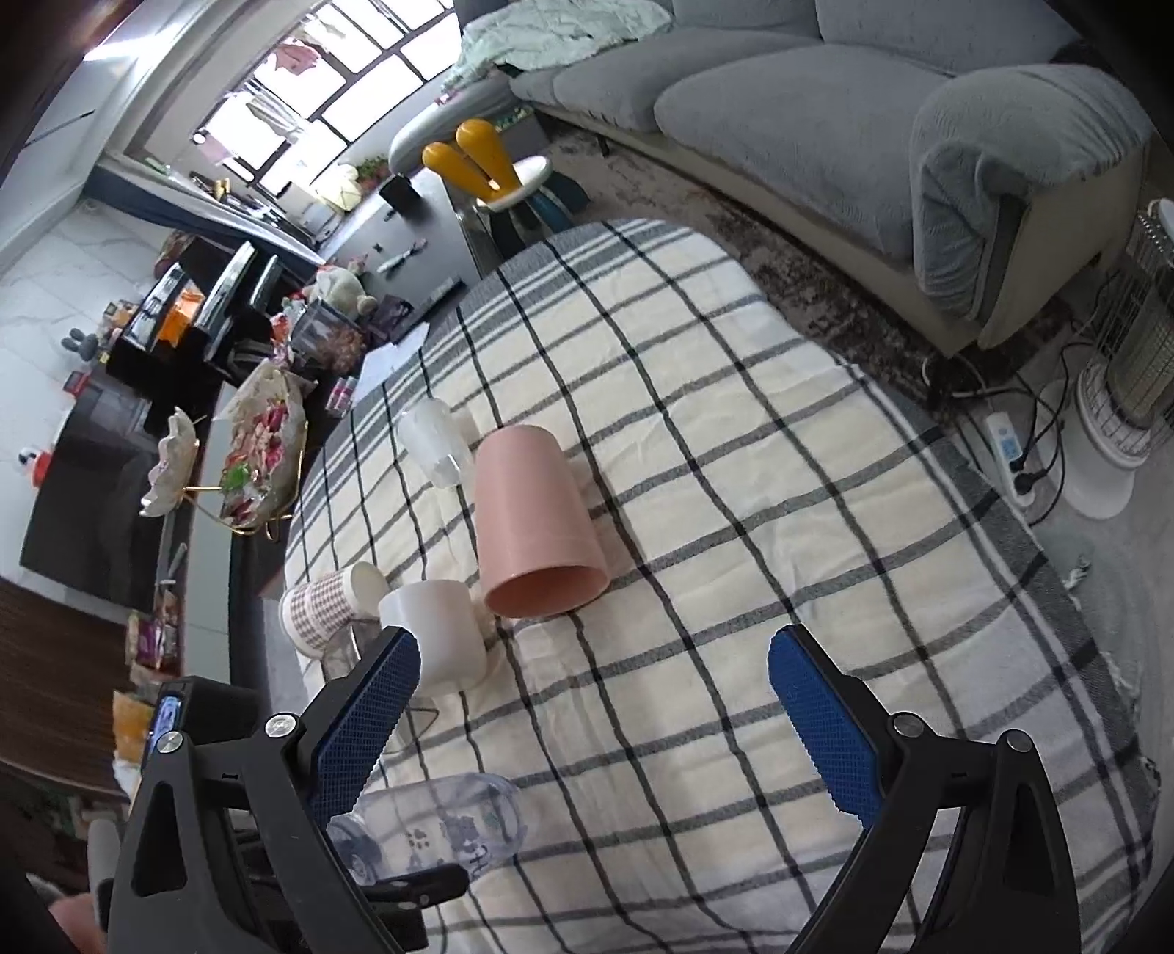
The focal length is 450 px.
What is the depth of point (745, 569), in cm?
24.2
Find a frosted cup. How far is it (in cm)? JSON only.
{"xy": [425, 428], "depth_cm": 34.4}
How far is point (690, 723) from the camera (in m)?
0.226
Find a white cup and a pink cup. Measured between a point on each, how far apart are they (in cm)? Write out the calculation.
White cup: at (434, 610), depth ~ 26.9 cm
Pink cup: at (540, 555), depth ~ 22.7 cm
Difference in the image plane ~ 8.5 cm
Depth difference = 26.9 - 22.7 = 4.2 cm
Total distance = sqrt(difference in the image plane**2 + depth difference**2) = sqrt(8.5**2 + 4.2**2) = 9.5 cm
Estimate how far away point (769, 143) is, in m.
0.496
